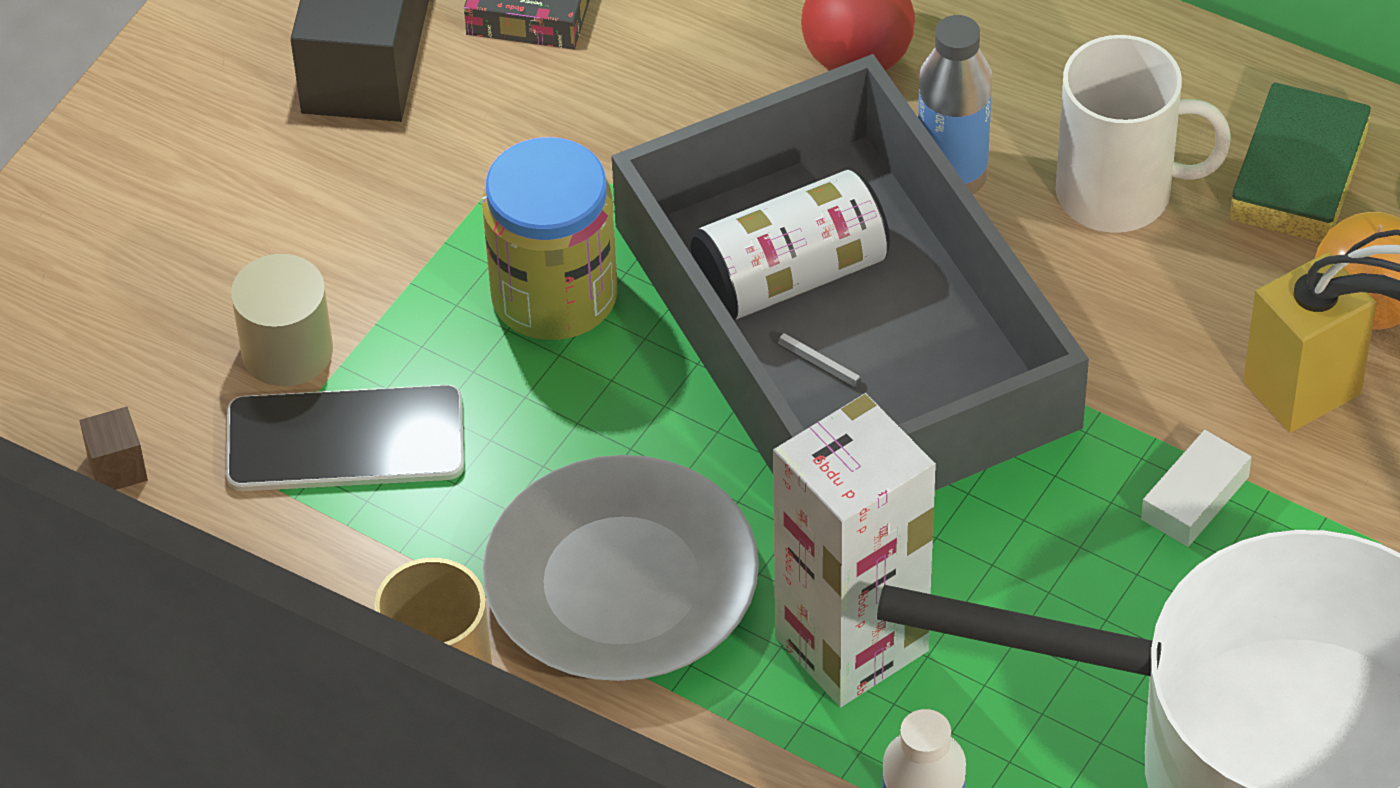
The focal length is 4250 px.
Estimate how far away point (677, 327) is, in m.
2.879
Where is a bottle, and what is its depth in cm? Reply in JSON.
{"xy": [958, 98], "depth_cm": 286.1}
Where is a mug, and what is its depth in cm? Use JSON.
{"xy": [1125, 133], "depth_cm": 284.0}
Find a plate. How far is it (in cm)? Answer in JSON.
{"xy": [620, 567], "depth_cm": 275.3}
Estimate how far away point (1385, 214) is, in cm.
284.1
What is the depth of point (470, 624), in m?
2.667
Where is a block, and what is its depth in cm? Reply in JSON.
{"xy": [1196, 488], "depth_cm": 275.9}
